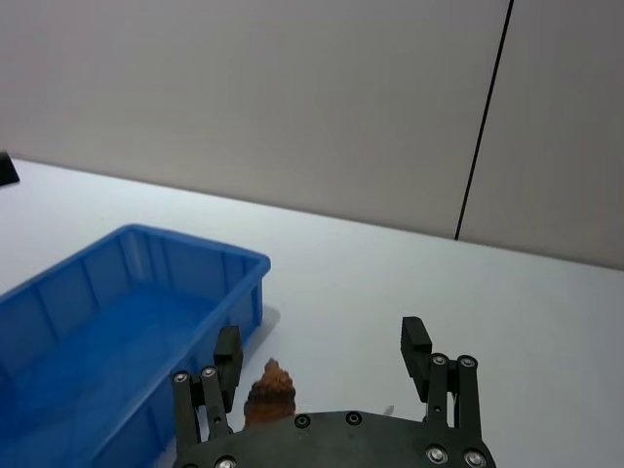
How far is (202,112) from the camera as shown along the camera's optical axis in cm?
59.4

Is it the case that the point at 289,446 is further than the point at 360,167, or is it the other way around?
the point at 360,167

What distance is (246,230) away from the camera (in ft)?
1.812

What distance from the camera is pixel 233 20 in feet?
1.704

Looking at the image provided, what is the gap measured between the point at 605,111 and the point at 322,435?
1.589 feet

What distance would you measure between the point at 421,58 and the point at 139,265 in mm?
408

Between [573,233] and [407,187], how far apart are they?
8.49 inches

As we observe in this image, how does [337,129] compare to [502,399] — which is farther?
[337,129]

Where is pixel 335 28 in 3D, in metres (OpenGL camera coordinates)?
(0.032, 0.259, -0.479)

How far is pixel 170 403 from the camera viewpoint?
0.861ft

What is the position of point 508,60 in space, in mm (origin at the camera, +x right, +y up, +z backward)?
(223, 195, -427)

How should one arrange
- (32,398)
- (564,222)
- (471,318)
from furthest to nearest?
(564,222)
(471,318)
(32,398)

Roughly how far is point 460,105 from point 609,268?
282mm

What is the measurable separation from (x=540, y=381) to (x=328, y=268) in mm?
245

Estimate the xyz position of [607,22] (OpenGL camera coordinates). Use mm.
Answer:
(298, 212, -382)

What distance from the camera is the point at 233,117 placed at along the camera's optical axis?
0.581m

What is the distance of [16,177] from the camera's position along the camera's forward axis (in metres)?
0.222

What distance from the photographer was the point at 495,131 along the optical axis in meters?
0.463

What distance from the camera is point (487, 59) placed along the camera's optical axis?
434mm

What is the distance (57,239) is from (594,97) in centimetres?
68.4

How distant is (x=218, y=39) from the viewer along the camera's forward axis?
53.6cm

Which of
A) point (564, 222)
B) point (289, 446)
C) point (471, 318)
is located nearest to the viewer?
point (289, 446)

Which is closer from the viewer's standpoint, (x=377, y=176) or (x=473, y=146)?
(x=473, y=146)
